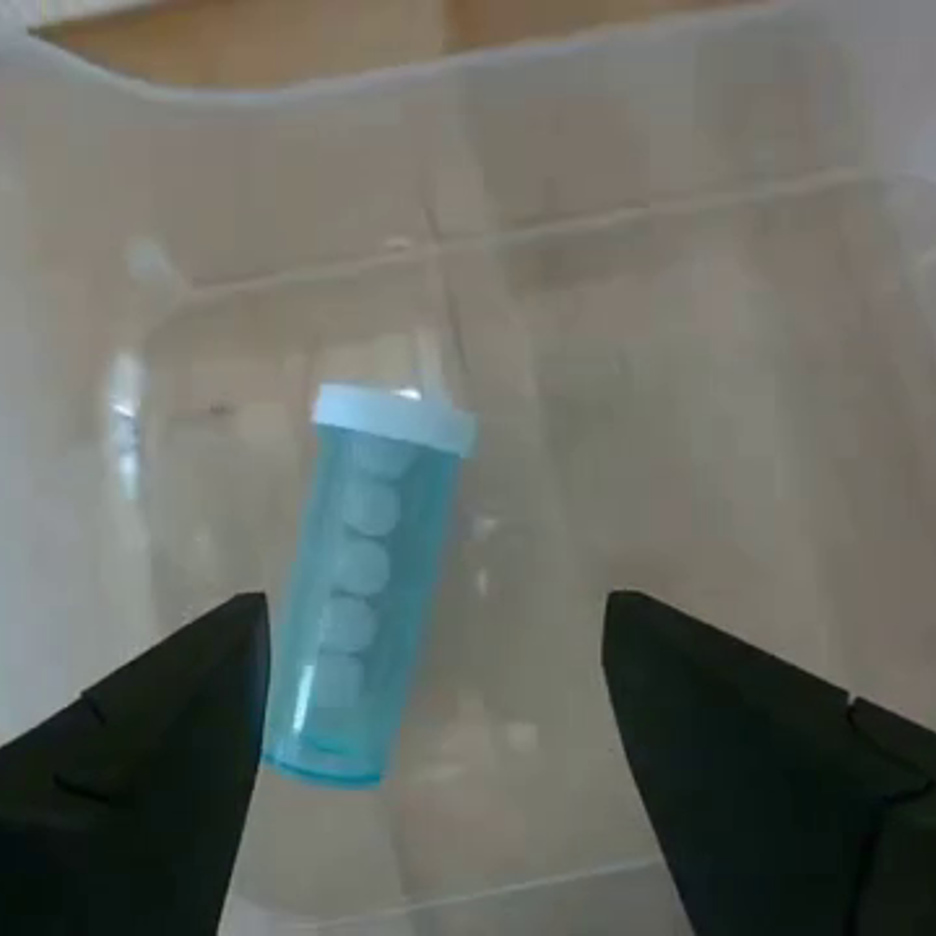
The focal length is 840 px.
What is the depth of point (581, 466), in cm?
15.5
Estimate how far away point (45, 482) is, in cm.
15.5
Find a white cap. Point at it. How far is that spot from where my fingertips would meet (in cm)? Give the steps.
Where the fingertips would meet: at (444, 623), depth ≈ 11.0 cm
White cap: at (373, 412), depth ≈ 14.1 cm
Ahead = object depth - fingertip depth = 14.1 - 11.0 = 3.1 cm
Right of the fingertips ≈ -0.9 cm
Down from the fingertips ≈ -3.0 cm
Total distance = √(ahead² + right² + down²) = √(3.1² + (-0.9)² + (-3.0)²) = 4.4 cm
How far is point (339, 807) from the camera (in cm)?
15.4
